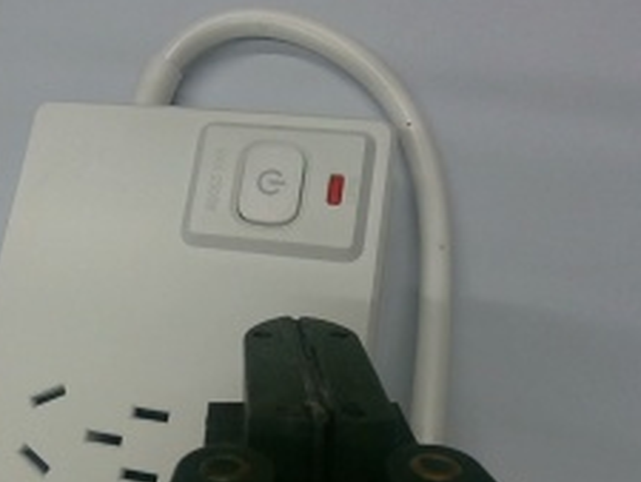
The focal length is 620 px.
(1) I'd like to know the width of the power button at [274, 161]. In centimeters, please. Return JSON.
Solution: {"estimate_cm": 1.3}
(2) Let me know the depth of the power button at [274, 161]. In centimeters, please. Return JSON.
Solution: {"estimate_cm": 13.2}
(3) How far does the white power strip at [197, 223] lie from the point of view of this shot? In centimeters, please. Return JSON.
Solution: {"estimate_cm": 13.3}
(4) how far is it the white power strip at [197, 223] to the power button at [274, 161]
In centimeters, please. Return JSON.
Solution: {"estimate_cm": 2.1}
